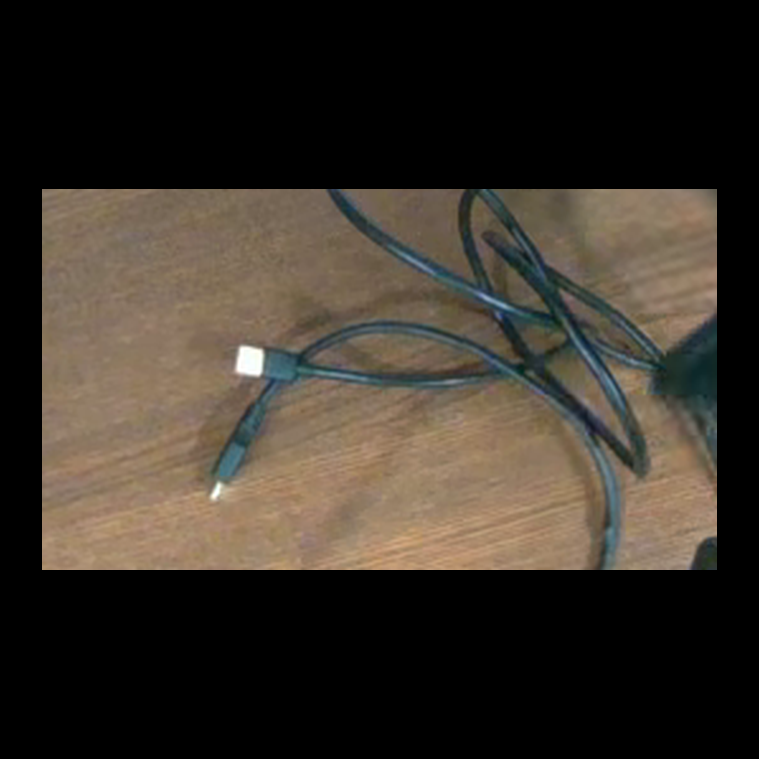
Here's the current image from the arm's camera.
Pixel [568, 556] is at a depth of 40 cm.
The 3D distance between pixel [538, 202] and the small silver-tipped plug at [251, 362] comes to 18 cm.
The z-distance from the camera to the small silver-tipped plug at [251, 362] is 43 cm.
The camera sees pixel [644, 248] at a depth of 43 cm.
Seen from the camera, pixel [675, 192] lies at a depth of 44 cm.
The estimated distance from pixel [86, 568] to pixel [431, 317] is 22 cm.
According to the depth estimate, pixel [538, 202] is 45 cm from the camera.
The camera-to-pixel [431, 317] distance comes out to 44 cm.
